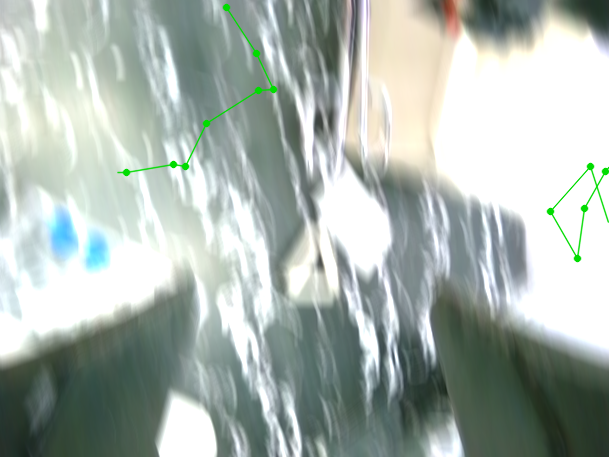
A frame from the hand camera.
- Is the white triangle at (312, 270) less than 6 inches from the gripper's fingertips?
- no
